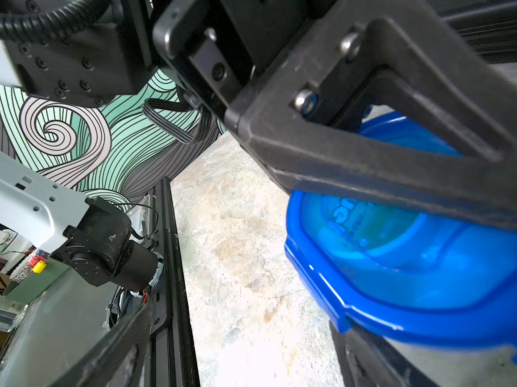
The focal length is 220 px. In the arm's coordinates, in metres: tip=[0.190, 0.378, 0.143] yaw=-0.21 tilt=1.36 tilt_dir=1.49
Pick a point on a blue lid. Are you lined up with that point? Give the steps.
Blue lid: at (431, 280)
Going straight down, the gripper lands at: (330, 381)
Error right in the image ≈ 0.070 m
Error up in the image ≈ -0.006 m (measured in the arm's xy plane; from this camera angle, the point appears above the landing spot)
Image right, in the arm's axes = (cos(yaw), sin(yaw)) = (cos(-0.21), sin(-0.21)) = (0.978, -0.208)
Image up, in the arm's axes = (-sin(yaw), cos(yaw)) = (0.208, 0.978)
Move = error right × image right + error up × image up = 0.070 × (0.978, -0.208) + (-0.006) × (0.208, 0.978) = (0.067, -0.020) m
New position = tip + move = (0.190, 0.378) + (0.067, -0.020) = (0.257, 0.358) m
Distance to move = √(0.067² + (-0.020)²) = 0.070 m
Lined up (within 0.02 m)? 0.070 ≥ 0.02, so no
